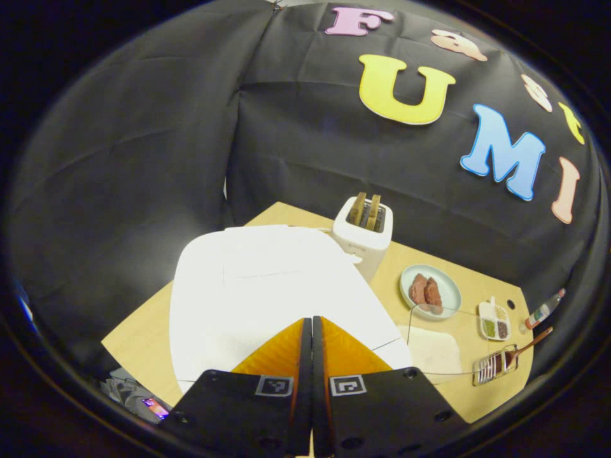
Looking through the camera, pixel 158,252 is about 72.9 cm away.
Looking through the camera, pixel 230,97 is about 68.4 cm away.
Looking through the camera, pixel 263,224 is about 74.4 cm away.
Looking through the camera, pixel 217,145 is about 78.1 cm away.
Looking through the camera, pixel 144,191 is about 57.8 cm away.
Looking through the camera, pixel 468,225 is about 59.1 cm away.
